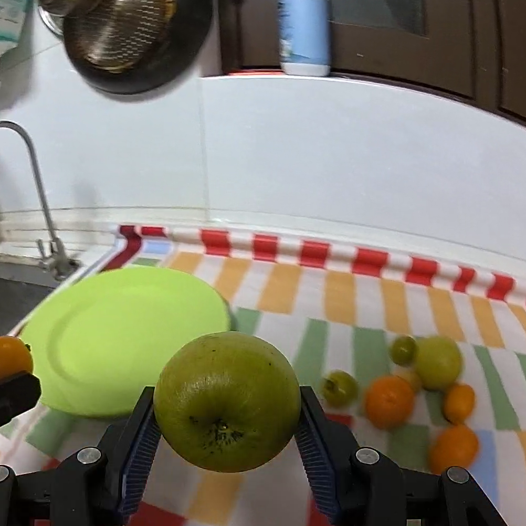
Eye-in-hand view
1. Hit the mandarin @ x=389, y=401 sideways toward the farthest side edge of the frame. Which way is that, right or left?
left
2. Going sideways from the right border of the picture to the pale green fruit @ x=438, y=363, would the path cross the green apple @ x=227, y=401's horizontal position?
no
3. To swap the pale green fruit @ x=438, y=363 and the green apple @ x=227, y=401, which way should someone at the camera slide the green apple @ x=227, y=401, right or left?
right
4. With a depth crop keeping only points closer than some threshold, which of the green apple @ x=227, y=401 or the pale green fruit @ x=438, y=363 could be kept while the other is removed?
the green apple
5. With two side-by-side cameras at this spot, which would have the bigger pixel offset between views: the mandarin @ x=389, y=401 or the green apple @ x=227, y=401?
the green apple
